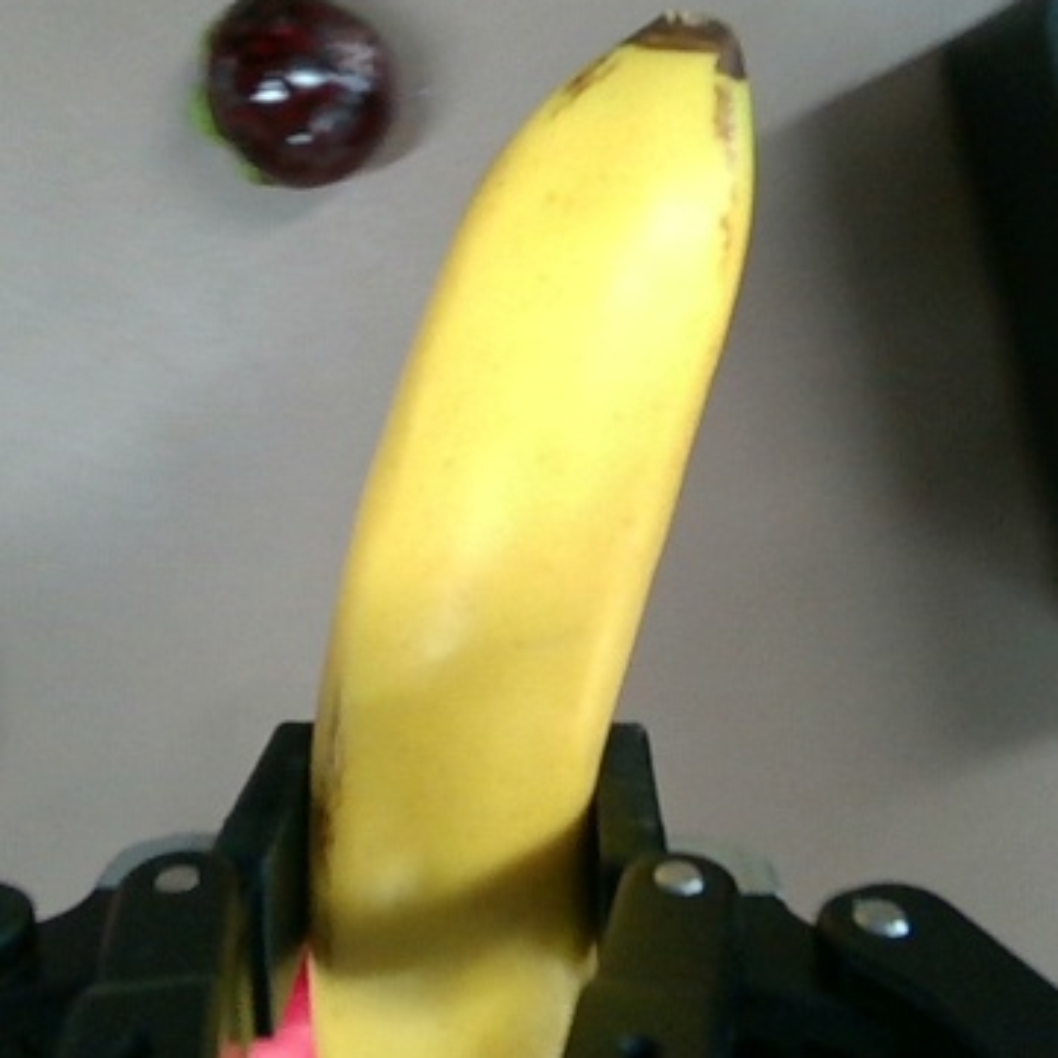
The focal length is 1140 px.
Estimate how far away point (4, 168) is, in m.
0.390
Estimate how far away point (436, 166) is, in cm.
39.2
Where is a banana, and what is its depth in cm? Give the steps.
Location: (521, 492)
Opposite edges: (355, 517), (648, 581)
Size in the image = √((648 - 355)² + (581 - 517)²) = 300 px
Actual size ≈ 3.6 cm
Distance from the camera = focal length × actual size / size in the image = 1140 × 3.6 / 300 = 13.7 cm
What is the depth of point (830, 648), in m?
0.425
